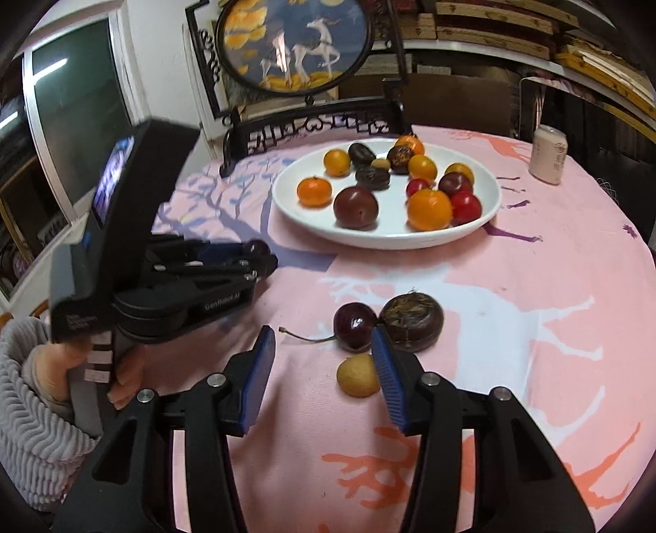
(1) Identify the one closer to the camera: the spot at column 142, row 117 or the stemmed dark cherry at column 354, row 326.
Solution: stemmed dark cherry at column 354, row 326
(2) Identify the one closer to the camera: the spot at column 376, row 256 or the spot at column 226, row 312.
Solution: spot at column 226, row 312
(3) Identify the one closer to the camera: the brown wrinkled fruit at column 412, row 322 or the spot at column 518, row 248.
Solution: brown wrinkled fruit at column 412, row 322
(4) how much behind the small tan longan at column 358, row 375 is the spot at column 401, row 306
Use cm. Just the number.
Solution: 2.4
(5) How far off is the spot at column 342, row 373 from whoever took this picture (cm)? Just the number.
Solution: 12.7
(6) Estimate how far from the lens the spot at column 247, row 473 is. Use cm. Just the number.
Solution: 9.9
